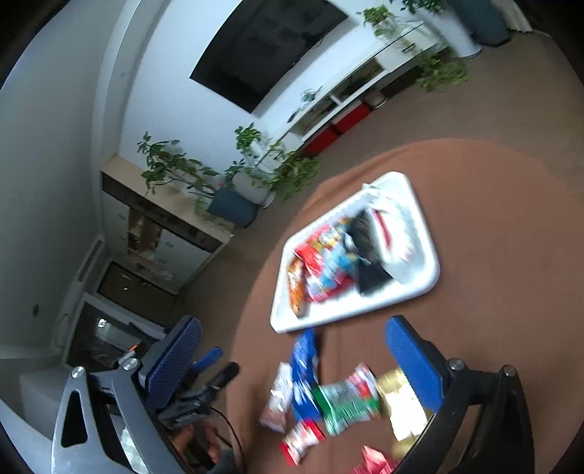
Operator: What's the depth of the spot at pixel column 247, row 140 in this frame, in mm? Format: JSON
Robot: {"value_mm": 1952}
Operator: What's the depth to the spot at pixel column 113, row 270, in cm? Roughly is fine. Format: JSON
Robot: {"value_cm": 417}
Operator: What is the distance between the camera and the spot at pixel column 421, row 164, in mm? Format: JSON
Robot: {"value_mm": 298}
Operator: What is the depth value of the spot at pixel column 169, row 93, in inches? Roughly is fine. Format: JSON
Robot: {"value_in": 67}
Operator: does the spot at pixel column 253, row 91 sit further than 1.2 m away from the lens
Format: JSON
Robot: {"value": true}
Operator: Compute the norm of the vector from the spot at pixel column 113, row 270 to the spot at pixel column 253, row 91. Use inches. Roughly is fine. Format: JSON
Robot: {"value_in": 202}
